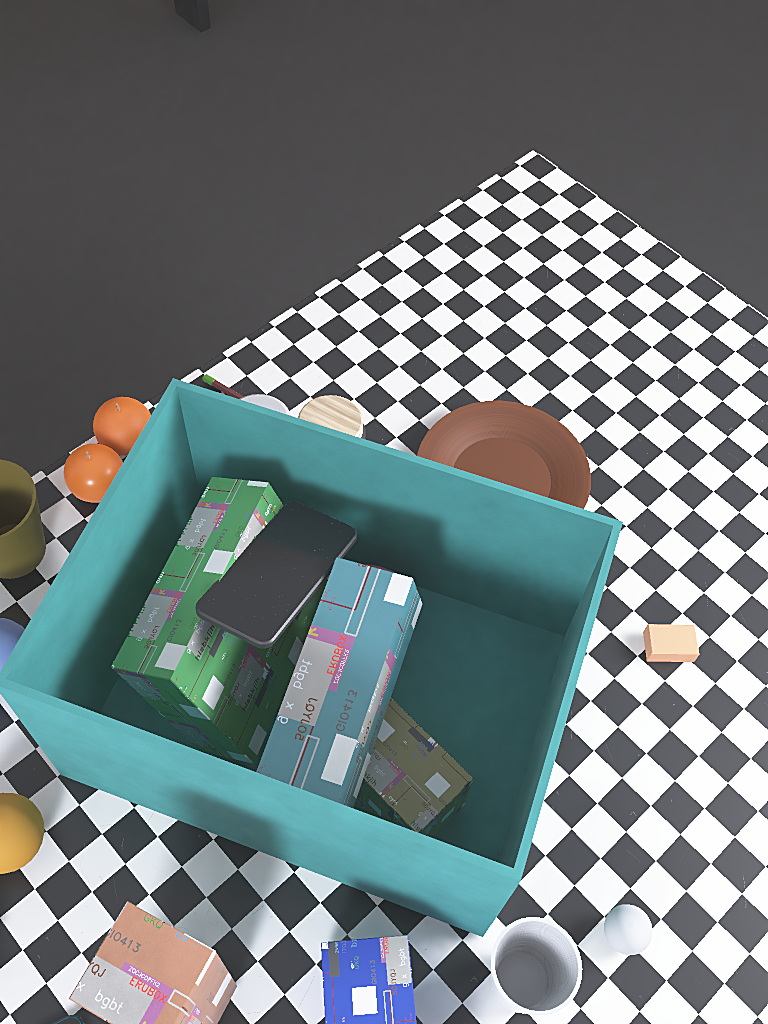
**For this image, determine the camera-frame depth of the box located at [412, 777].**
About 89.1cm.

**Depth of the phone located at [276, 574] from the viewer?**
About 89.2cm.

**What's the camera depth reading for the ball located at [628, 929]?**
About 88.0cm.

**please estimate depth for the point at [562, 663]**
About 94.1cm.

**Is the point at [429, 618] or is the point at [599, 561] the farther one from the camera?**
The point at [429, 618].

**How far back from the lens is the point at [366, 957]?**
About 82.7cm.

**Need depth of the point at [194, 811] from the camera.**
About 89.8cm.

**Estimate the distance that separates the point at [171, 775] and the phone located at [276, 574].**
About 18.1cm.

